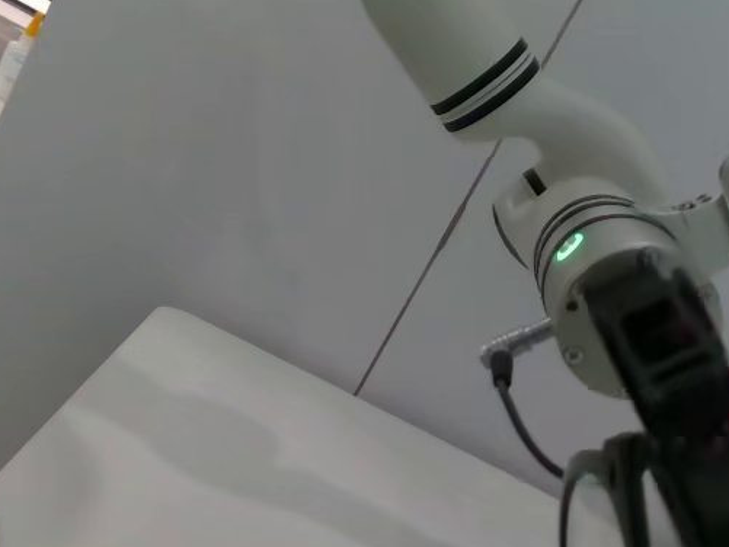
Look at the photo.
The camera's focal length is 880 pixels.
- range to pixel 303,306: 722 mm
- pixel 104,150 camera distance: 683 mm
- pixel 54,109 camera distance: 674 mm
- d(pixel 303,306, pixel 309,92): 172 mm
